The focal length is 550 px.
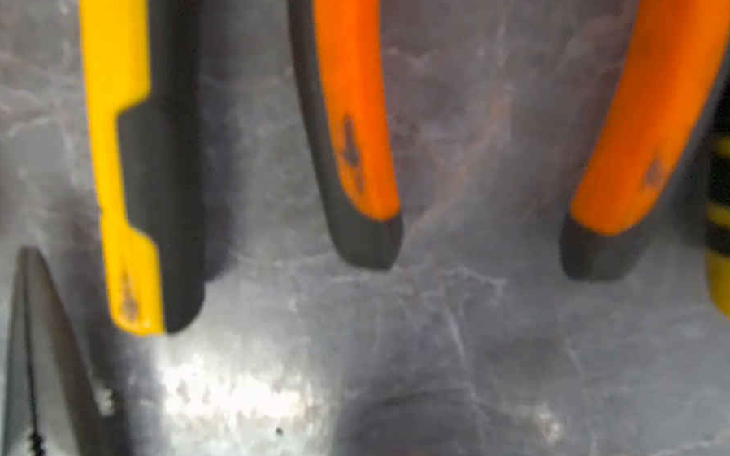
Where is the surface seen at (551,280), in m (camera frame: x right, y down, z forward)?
(0.032, 0.008, 0.092)

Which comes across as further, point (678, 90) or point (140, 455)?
point (140, 455)

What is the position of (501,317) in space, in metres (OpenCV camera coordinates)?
(0.024, 0.015, 0.094)

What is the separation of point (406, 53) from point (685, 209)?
2.00 inches

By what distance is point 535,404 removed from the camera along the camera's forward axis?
0.098 metres

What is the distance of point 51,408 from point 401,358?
0.193 ft

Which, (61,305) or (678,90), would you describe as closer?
(678,90)

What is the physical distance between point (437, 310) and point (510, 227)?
1.9cm

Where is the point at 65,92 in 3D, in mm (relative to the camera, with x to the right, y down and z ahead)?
(-48, -20, 90)

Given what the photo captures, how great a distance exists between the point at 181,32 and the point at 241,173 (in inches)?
0.92

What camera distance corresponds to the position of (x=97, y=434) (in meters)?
0.097

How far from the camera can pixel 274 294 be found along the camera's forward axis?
0.318 feet

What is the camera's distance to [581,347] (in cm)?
9.5

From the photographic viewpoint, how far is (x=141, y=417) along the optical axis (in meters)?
0.107

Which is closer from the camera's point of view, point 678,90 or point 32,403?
point 678,90

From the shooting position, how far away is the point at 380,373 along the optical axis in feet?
0.326

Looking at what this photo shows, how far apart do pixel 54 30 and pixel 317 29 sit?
0.049 m

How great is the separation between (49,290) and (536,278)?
0.080 meters

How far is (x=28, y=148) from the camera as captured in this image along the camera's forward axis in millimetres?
94

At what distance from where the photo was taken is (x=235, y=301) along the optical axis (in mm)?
98

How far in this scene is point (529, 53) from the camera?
82mm
